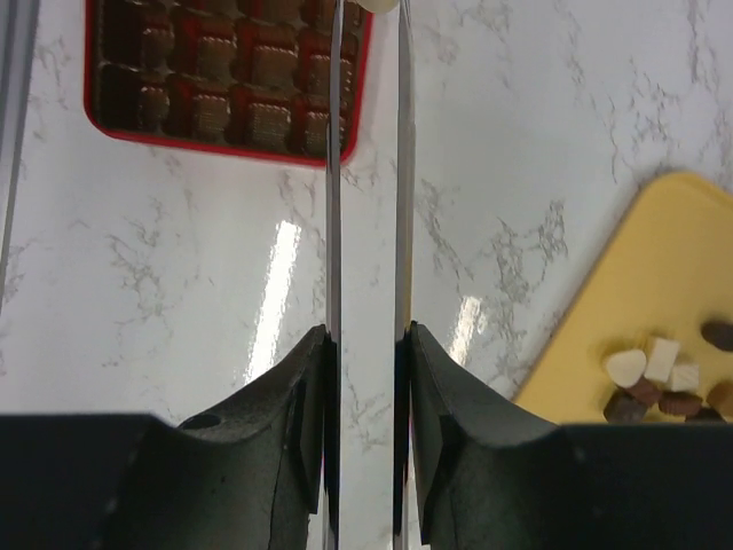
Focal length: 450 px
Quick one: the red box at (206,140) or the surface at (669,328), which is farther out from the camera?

The surface at (669,328)

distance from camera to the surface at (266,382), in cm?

About 9.4 cm

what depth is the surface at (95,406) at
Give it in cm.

About 39.4 cm

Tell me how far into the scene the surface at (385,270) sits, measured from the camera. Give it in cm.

About 37.9 cm

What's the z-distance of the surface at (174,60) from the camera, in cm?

About 31.5 cm

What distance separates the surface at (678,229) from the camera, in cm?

About 37.6 cm

